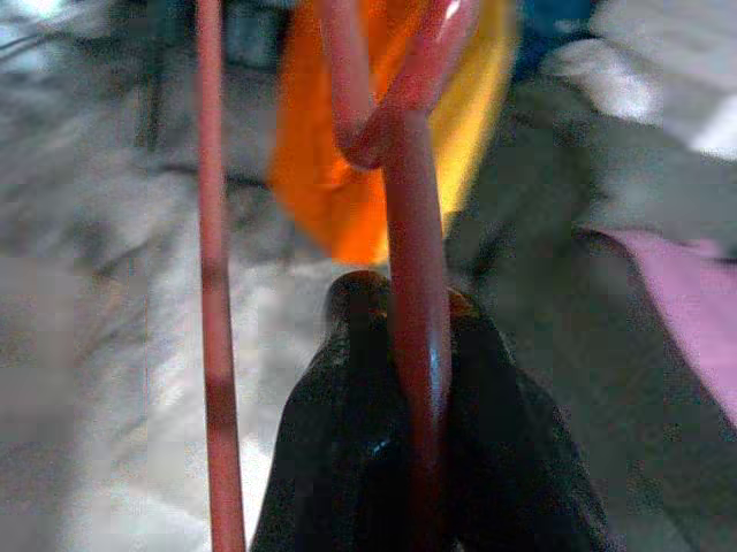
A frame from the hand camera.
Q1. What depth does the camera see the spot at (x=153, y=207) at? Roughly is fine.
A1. 96 centimetres

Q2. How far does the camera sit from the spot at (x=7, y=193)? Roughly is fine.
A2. 85 centimetres

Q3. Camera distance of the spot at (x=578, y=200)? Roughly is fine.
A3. 89 centimetres

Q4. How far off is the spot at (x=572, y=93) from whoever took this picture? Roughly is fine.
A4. 91 centimetres

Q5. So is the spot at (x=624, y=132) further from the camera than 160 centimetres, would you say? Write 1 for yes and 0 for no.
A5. 0

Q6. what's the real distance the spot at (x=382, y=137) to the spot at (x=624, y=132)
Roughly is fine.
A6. 92 centimetres

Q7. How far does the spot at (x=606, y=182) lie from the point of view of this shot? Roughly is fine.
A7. 84 centimetres

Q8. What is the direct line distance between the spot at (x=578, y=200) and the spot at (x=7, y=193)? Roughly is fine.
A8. 106 centimetres

